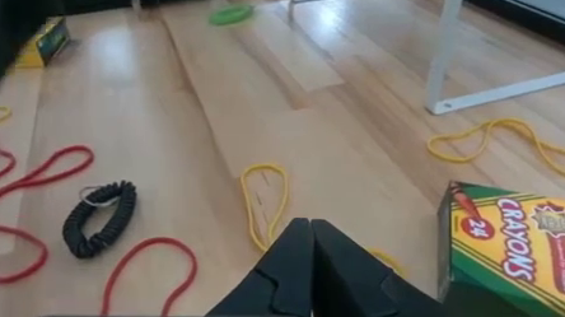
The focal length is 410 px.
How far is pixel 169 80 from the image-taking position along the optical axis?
397mm

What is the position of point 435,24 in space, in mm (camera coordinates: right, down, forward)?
(183, -160, 495)

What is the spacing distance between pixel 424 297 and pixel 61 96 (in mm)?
397

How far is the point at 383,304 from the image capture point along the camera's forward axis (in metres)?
0.062

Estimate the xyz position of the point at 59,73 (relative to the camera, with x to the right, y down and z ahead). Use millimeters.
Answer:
(-228, -87, 416)

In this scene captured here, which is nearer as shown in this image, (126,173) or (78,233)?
(78,233)

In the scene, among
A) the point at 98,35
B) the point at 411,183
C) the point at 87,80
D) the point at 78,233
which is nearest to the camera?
the point at 78,233

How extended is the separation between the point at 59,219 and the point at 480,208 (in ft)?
0.823

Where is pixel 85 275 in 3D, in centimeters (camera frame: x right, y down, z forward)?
(-10.9, 6.5, 22.5)

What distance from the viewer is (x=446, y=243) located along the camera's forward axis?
0.213m

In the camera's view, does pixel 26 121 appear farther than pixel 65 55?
No

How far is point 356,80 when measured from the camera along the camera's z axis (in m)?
0.391

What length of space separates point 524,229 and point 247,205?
0.509ft

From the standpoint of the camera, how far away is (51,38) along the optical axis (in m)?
0.439

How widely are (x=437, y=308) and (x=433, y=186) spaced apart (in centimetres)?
22.8

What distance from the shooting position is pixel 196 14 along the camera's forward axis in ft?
1.761

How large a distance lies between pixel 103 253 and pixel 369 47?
0.339 meters

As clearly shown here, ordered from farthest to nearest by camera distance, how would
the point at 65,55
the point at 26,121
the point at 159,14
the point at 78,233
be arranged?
the point at 159,14 → the point at 65,55 → the point at 26,121 → the point at 78,233

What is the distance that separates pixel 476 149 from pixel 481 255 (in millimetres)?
130

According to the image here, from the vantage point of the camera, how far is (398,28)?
0.487 metres

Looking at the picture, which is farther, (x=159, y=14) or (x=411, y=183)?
(x=159, y=14)

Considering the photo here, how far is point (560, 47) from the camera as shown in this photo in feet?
1.444

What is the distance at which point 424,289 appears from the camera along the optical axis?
215 mm
